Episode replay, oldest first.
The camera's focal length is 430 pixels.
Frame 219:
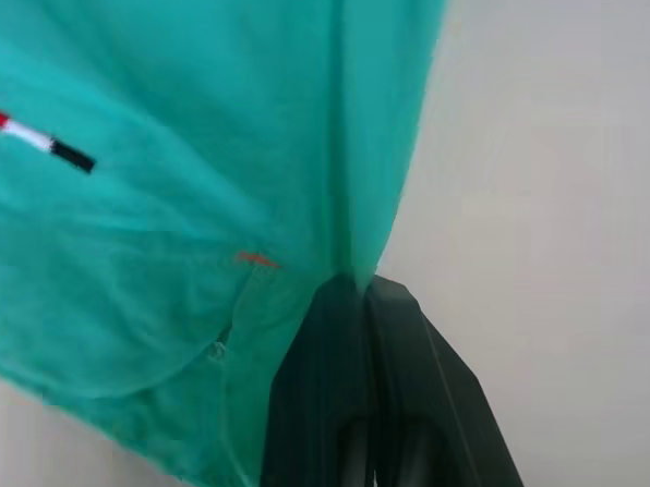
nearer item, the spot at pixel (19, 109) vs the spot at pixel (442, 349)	The spot at pixel (442, 349).
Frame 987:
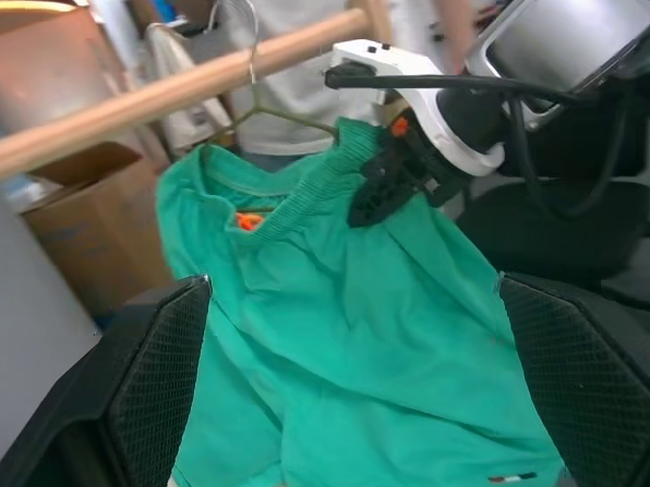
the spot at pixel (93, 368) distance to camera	6.4 cm.
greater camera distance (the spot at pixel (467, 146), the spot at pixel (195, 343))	The spot at pixel (467, 146).
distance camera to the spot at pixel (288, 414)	31.1 cm.
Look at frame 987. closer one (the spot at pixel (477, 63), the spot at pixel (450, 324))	The spot at pixel (477, 63).
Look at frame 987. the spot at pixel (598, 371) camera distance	6.9 cm.
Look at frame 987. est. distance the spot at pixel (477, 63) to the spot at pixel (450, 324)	17.8 cm.
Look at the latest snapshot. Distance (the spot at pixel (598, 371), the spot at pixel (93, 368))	8.1 cm.
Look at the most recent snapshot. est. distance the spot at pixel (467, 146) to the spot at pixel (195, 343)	20.6 cm.
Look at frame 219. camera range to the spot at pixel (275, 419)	6.0 cm.
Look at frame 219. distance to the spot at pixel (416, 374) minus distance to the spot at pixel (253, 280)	-5.3 cm.
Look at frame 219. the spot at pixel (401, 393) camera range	6.0 cm.
